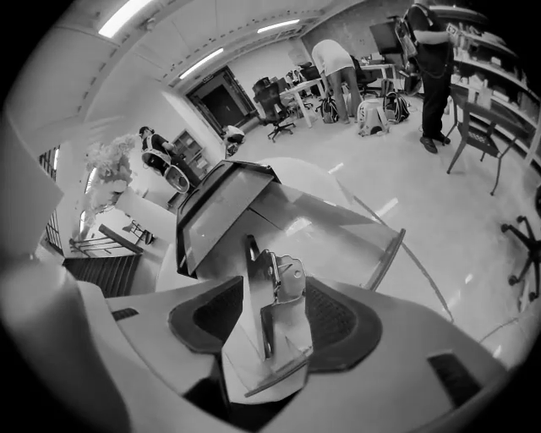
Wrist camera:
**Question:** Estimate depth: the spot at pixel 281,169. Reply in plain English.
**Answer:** I'd estimate 308mm.

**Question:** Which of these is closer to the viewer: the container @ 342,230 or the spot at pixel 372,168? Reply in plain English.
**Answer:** The container @ 342,230 is closer.

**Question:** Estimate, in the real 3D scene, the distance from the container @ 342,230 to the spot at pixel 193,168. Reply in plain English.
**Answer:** 3170mm or so.

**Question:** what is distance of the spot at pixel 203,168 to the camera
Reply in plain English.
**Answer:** Its depth is about 2608mm.

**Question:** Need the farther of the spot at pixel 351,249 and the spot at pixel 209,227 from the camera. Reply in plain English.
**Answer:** The spot at pixel 209,227 is deeper.

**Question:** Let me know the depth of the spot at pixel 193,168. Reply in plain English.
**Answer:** Its depth is about 2500mm.

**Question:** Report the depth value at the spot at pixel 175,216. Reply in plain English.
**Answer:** Estimated at 373mm.

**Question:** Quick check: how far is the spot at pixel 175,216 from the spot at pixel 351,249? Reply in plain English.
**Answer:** Just about 485mm.

